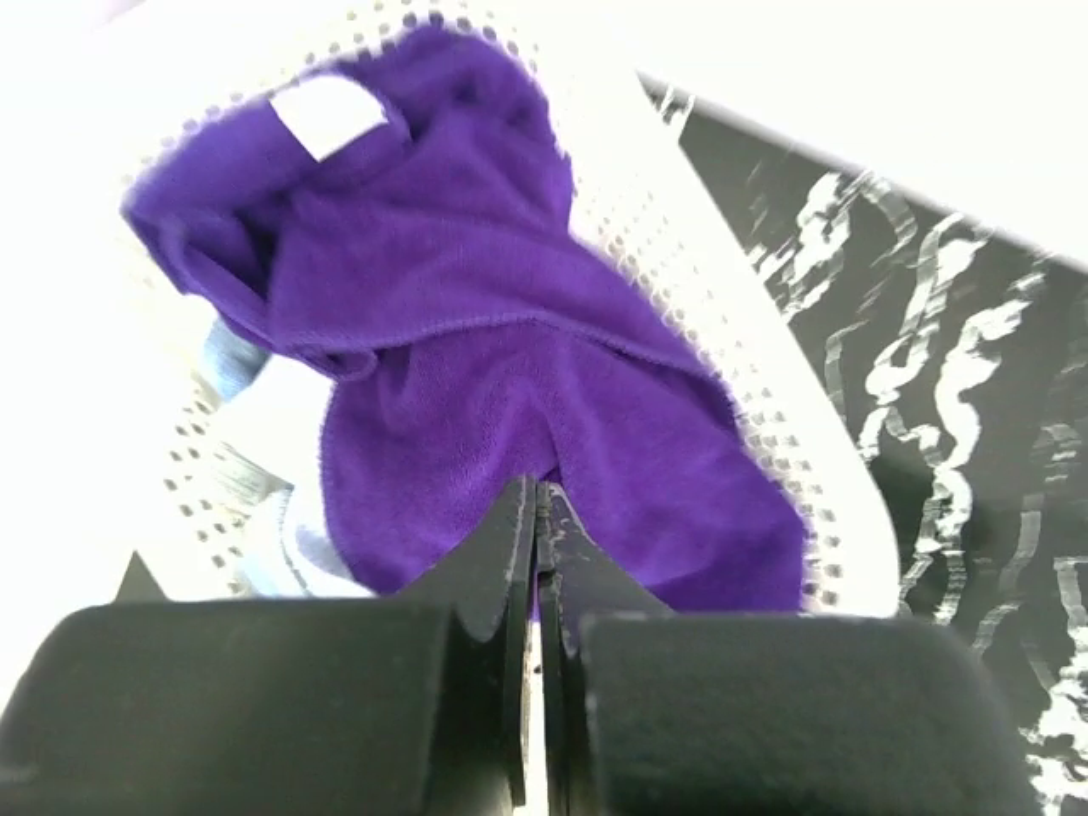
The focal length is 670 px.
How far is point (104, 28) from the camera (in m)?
0.248
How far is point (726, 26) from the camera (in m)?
0.336
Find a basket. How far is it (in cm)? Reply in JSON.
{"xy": [175, 63], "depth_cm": 24.5}
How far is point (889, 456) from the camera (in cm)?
35.1
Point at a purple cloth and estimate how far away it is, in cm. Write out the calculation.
Position in the image: (413, 264)
Edge pixels: (323, 478), (631, 288)
Span in pixels = √((631 - 323)² + (478 - 288)²) = 362 px
Physical span ≈ 15.2 cm
Depth = focal length × physical span / span in pixels = 670 × 15.2 / 362 = 28.1 cm
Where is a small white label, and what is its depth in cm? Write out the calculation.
Position in the image: (327, 109)
Edge pixels: (292, 130), (364, 88)
Span in pixels = √((364 - 292)² + (130 - 88)²) = 83 px
Physical span ≈ 3.4 cm
Depth = focal length × physical span / span in pixels = 670 × 3.4 / 83 = 27.4 cm
